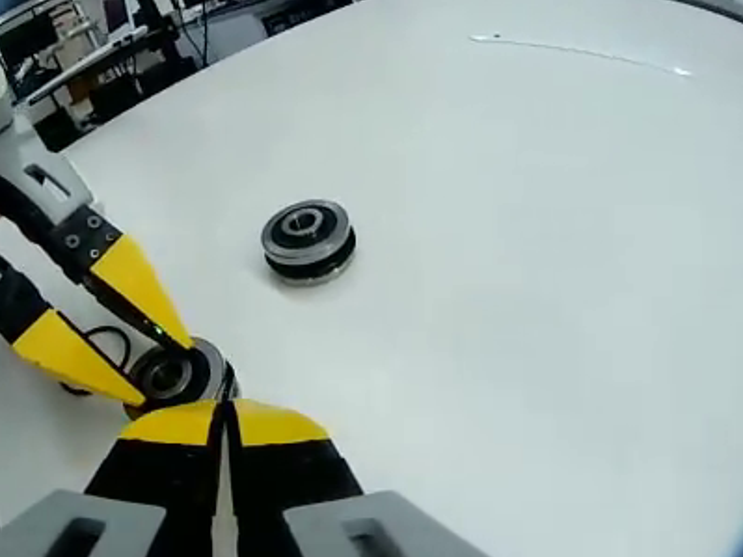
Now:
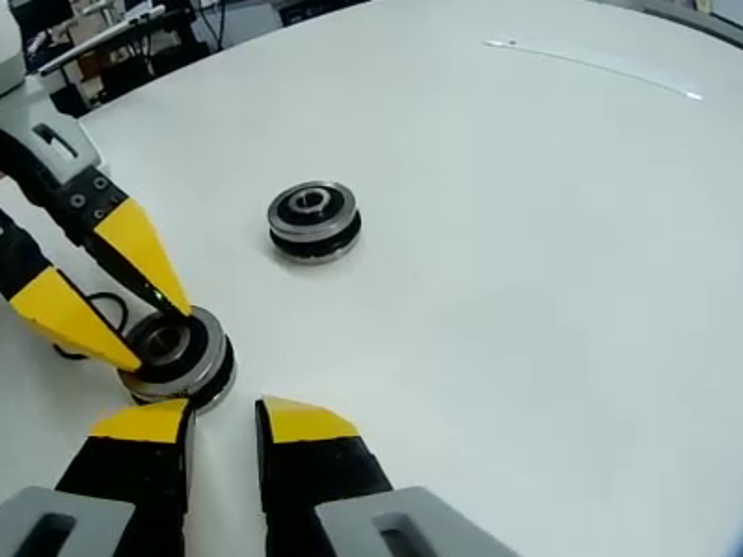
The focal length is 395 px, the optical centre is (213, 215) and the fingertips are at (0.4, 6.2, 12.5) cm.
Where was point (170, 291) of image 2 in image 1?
[170, 326]
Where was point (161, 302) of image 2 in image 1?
[161, 337]
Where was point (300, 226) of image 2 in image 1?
[295, 249]
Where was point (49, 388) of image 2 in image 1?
[58, 421]
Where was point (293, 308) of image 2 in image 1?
[293, 331]
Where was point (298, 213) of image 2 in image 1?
[292, 236]
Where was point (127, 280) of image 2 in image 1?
[127, 316]
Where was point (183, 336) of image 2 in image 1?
[185, 369]
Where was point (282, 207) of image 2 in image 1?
[275, 231]
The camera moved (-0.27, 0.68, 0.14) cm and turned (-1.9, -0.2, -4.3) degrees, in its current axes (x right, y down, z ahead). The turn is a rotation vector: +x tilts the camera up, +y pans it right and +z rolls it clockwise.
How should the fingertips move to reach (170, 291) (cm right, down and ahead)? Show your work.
Same point in image 1: (170, 326)
Lens distortion: too large to triangulate
Depth ~ 14.0 cm
Right of the camera = (x - centre x) * depth / focal length = (170 - 213) * 14.0 / 395 = -1.5 cm
Down from the camera = (y - centre y) * depth / focal length = (291 - 215) * 14.0 / 395 = 2.7 cm
Offset = (right, down, depth) - fingertips = (-1.5, 2.7, 14.0) - (0.4, 6.2, 12.5) = (-1.9, -3.5, 1.5) cm
Between the fingers? no
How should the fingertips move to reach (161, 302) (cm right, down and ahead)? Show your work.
Same point in image 1: (161, 337)
Lens distortion: too large to triangulate
Depth ~ 14.1 cm
Right of the camera = (x - centre x) * depth / focal length = (161 - 213) * 14.1 / 395 = -1.9 cm
Down from the camera = (y - centre y) * depth / focal length = (302 - 215) * 14.1 / 395 = 3.1 cm
Offset = (right, down, depth) - fingertips = (-1.9, 3.1, 14.1) - (0.4, 6.2, 12.5) = (-2.3, -3.1, 1.6) cm
Between the fingers? no
